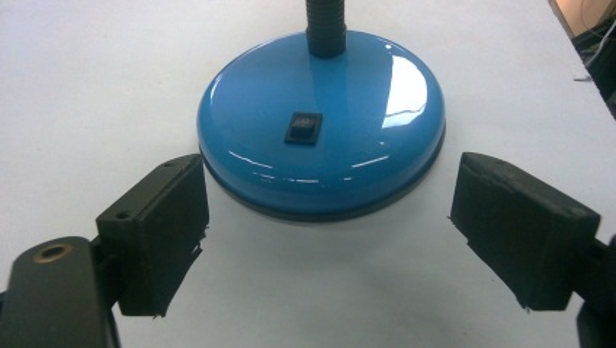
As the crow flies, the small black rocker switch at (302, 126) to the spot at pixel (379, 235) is 6.2 centimeters.
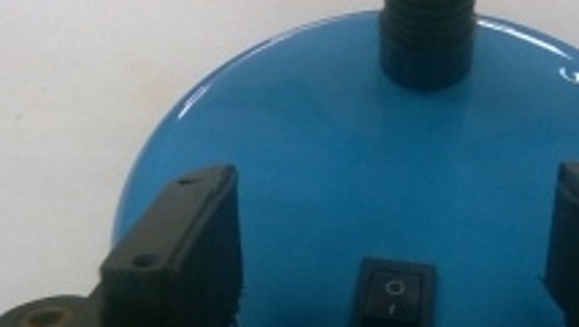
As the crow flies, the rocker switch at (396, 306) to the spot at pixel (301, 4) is 14.3 centimeters.
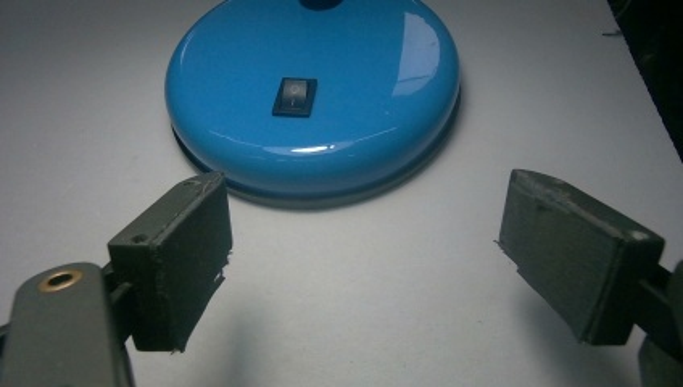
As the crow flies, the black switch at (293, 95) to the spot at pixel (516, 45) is 13.3 centimeters.
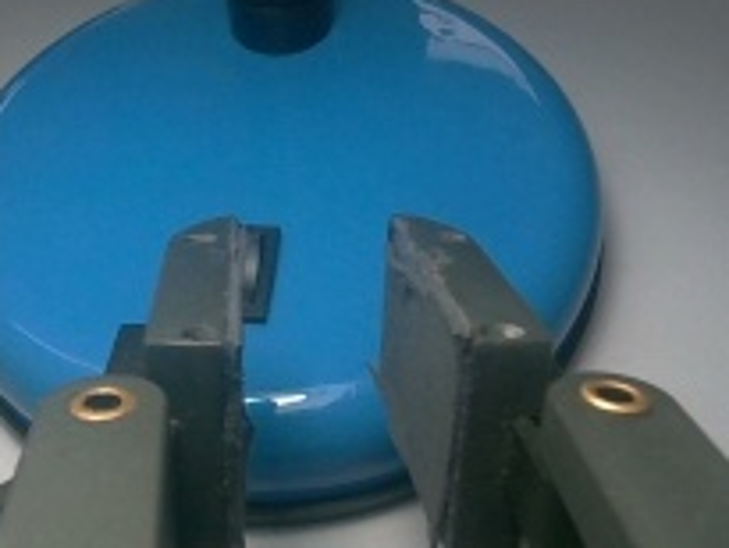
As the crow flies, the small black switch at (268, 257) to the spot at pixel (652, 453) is 8.4 centimeters.
